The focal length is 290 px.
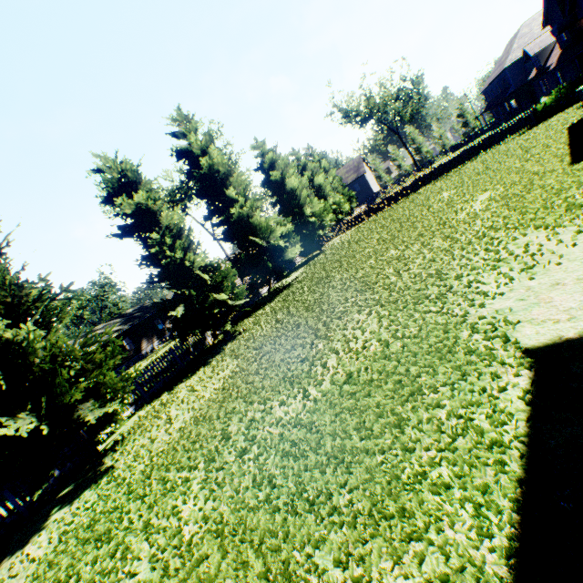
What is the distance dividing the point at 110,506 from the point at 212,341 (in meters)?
10.2

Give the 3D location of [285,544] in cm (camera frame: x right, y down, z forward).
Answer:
(-6, 271, 312)

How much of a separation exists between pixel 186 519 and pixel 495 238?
340 inches

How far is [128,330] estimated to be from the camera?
1417 inches

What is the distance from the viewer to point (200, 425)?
285 inches

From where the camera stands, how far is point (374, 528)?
2.78 m

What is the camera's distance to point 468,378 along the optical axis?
3.80 metres

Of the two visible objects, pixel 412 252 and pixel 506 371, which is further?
pixel 412 252

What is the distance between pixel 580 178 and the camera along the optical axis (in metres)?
7.57

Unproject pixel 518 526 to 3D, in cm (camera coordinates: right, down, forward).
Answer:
(173, 180, 222)

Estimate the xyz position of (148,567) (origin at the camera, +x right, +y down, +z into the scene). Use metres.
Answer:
(-1.98, 3.82, 4.03)

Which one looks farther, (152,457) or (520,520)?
(152,457)

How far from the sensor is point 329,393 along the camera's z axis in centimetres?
526

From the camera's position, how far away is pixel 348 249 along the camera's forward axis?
19969 millimetres

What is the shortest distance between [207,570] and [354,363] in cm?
377

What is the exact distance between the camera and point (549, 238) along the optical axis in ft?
18.7

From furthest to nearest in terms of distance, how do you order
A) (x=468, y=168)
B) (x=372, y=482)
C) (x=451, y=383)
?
1. (x=468, y=168)
2. (x=451, y=383)
3. (x=372, y=482)

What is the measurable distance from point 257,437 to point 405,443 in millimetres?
2750

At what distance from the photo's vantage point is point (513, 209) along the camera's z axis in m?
8.42

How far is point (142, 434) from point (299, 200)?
23.8m

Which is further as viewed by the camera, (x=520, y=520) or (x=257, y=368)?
(x=257, y=368)

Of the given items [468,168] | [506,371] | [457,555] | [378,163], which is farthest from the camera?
[378,163]

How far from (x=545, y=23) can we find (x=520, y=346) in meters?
43.3
